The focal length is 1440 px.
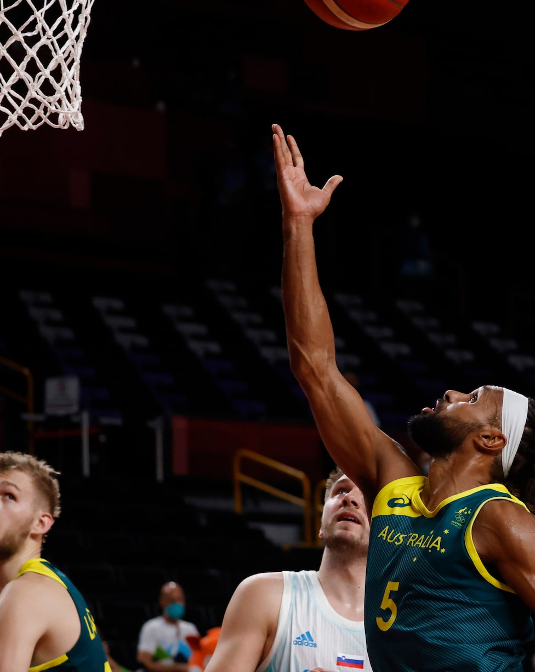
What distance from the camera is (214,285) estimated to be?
2120 cm

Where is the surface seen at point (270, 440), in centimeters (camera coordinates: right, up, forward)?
(4, -128, 1766)

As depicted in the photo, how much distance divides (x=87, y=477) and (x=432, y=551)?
1161 cm

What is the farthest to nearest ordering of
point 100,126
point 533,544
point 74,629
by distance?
1. point 100,126
2. point 74,629
3. point 533,544

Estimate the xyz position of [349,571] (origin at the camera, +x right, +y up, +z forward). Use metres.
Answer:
(0.27, -0.78, 4.77)

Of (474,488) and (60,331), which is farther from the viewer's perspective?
(60,331)

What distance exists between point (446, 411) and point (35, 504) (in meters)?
1.37

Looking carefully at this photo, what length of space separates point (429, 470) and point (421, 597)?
0.40 meters

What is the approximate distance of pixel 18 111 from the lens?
18.3 feet

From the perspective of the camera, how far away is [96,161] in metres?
21.3

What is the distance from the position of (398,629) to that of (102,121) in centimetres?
1830

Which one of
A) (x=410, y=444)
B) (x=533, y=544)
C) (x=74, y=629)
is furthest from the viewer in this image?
(x=410, y=444)

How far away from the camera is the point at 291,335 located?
3927mm

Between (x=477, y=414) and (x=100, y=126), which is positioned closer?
(x=477, y=414)

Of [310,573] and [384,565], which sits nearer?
[384,565]

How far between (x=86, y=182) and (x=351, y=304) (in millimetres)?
4401

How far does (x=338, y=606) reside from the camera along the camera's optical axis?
15.5 ft

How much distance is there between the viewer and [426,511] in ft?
12.1

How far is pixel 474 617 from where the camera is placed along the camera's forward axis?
353cm

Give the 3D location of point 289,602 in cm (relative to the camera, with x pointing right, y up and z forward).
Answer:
(7, -86, 463)

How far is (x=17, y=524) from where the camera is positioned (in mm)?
4386

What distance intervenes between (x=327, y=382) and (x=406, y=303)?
19.0 m

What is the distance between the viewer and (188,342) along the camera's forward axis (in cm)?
1962
